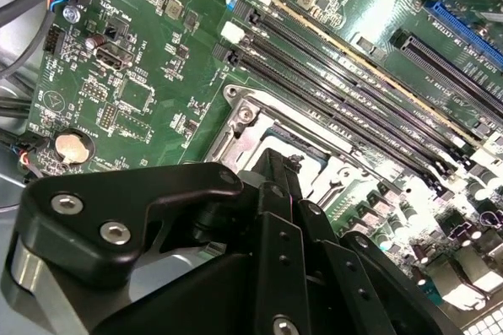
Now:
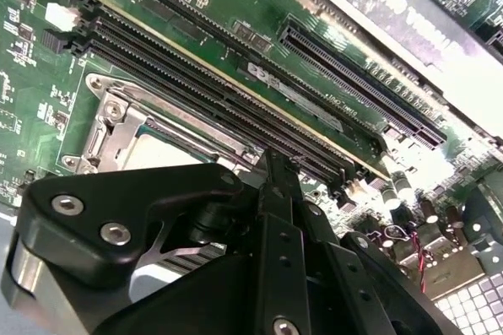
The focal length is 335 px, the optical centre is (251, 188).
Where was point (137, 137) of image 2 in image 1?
[261, 140]
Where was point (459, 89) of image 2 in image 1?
out of view
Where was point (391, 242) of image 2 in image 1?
[479, 233]
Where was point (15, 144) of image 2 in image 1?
[141, 154]
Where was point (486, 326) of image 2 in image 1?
out of view
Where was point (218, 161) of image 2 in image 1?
[329, 160]
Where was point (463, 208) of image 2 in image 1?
out of view
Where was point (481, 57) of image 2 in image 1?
out of view
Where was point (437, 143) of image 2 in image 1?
out of view
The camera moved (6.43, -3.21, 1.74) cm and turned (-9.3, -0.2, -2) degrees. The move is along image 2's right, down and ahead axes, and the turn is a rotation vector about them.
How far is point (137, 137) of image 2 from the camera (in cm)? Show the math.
Same point in image 1: (261, 140)
Lens distortion: small
With the camera's turn undone = (261, 140) rotated by (9.3, 0.2, 2) degrees = (265, 83)
Parallax in x = 265 - 137 = 128 px
Pixels from centre = 265 - 251 = 14 px
Depth = (focal length × move right - pixels from centre × move ahead) / parallax = (335 × 6.43 - 14 × 1.74) / 128 = (2154.05 - 24.36) / 128 = 2129.69 / 128 = 16.6 cm
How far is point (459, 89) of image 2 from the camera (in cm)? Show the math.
Same point in image 1: out of view, so can't triangulate
Estimated depth ≈ 7.4 cm
